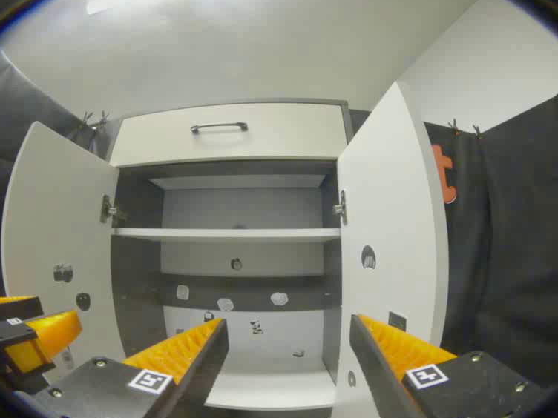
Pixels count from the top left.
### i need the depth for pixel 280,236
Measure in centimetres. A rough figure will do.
Somewhere near 41 centimetres.

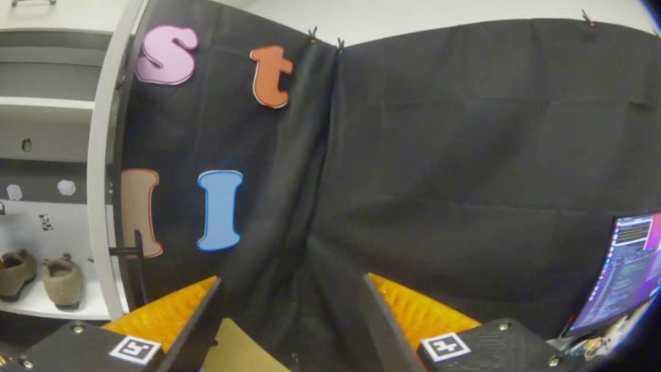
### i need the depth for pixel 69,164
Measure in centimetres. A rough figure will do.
Somewhere near 44 centimetres.

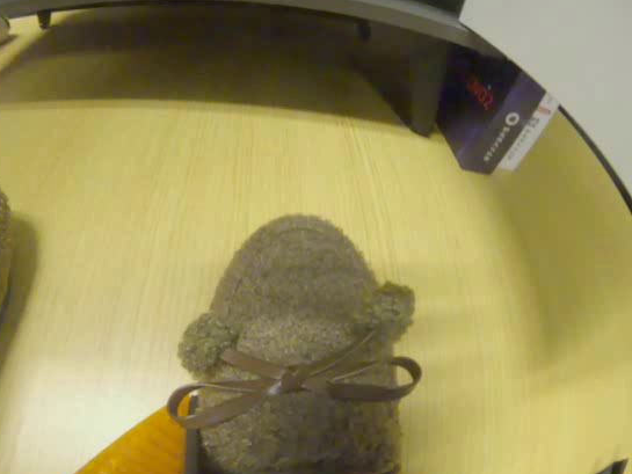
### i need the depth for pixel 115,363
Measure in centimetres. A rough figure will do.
Somewhere near 14 centimetres.

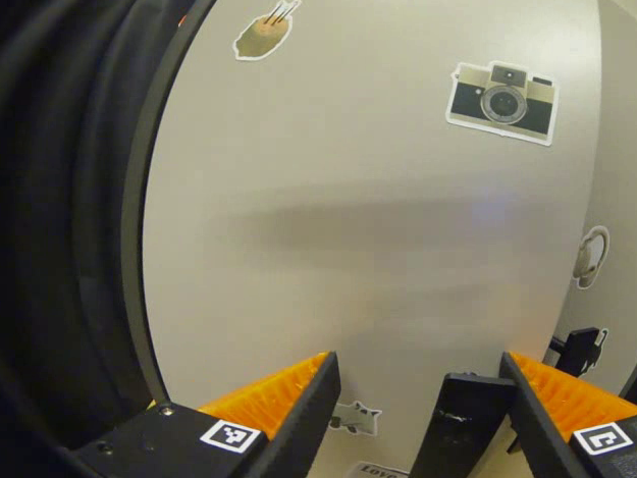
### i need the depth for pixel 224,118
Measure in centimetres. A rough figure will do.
Somewhere near 16 centimetres.

